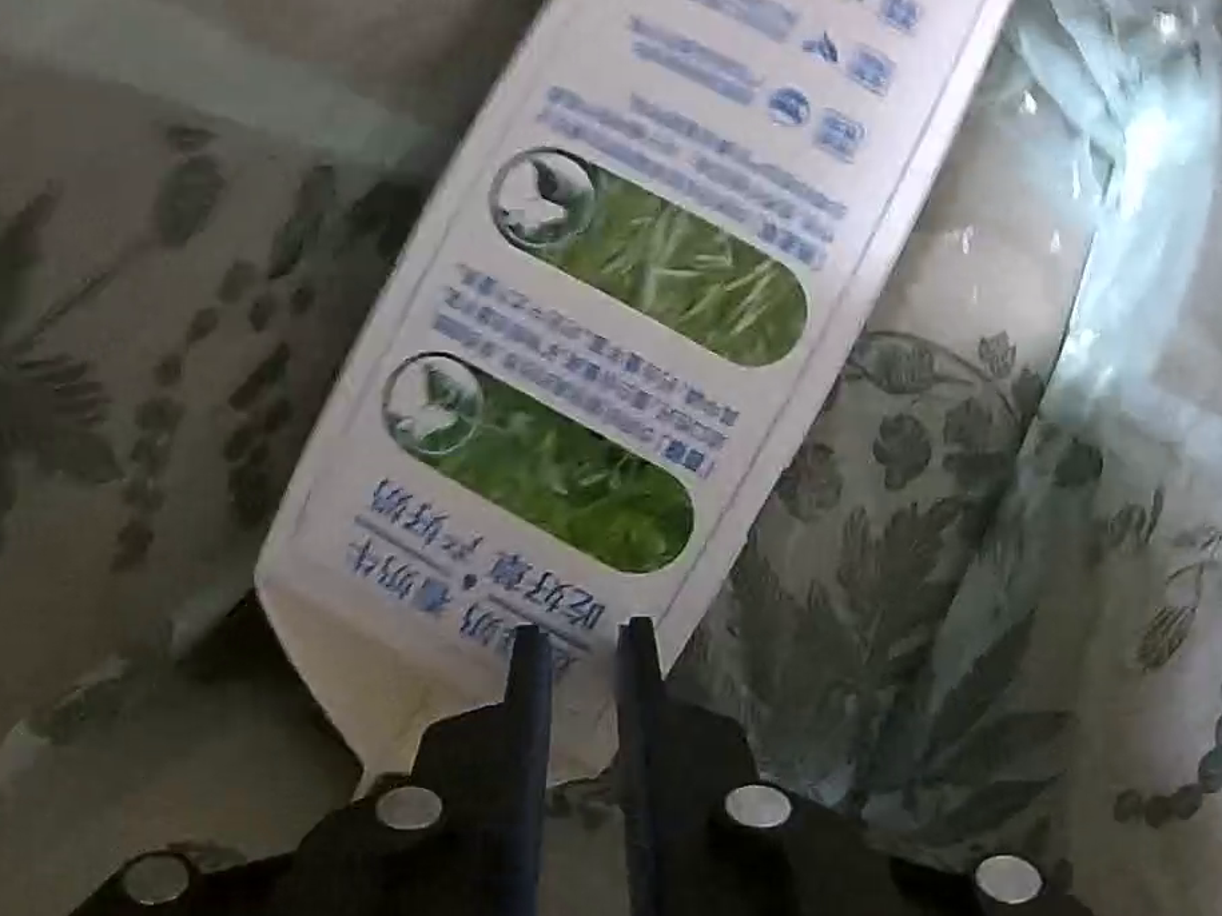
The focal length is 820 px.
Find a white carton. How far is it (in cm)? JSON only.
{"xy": [644, 269], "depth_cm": 10.7}
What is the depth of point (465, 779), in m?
0.083
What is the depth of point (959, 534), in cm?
17.2
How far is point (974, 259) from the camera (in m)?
0.171
